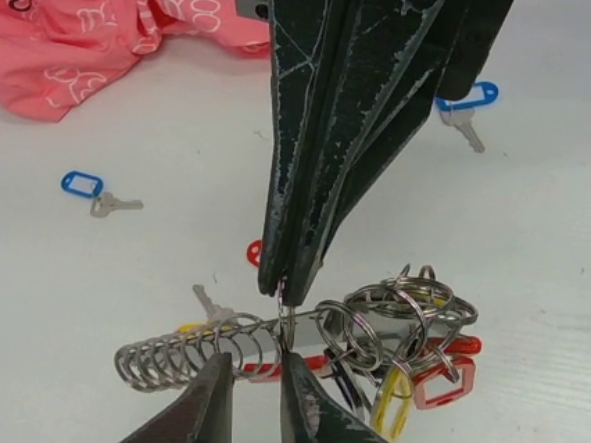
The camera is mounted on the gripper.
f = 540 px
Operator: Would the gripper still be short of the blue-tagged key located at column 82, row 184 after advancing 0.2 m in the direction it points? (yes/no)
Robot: Yes.
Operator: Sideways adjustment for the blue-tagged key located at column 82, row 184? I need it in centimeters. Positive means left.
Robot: +16.4
